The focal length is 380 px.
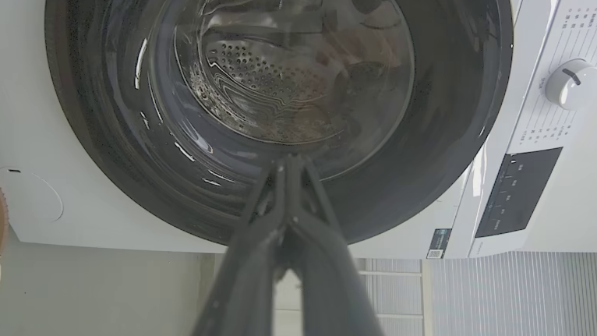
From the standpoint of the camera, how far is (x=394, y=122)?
0.479 meters

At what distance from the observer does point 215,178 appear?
0.519 metres

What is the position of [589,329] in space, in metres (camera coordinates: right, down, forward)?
(1.329, 0.739, 1.766)

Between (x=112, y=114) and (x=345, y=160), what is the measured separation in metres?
0.298

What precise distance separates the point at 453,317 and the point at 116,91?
189.5 centimetres

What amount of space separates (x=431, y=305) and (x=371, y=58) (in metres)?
1.722

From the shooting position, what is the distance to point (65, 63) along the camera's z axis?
40.2cm

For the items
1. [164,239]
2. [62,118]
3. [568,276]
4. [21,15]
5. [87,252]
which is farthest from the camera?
[568,276]

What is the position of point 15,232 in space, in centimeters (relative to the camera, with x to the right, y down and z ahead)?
(-46.7, 10.7, 62.6)

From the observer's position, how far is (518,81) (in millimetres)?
439

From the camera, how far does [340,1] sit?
424 mm

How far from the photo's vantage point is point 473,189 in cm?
53.7

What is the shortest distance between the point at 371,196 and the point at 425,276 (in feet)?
5.147

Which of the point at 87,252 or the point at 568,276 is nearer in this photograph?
the point at 87,252

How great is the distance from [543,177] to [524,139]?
0.083 meters

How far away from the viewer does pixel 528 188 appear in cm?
54.5

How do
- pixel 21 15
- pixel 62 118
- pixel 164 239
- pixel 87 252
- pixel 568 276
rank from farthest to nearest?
pixel 568 276
pixel 87 252
pixel 164 239
pixel 62 118
pixel 21 15

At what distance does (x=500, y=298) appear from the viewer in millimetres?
1854

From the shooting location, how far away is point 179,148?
1.627 feet

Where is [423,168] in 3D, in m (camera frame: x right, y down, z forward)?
(0.153, 0.000, 0.473)

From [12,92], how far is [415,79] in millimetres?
493

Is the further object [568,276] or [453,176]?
[568,276]

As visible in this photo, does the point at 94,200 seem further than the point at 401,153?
Yes
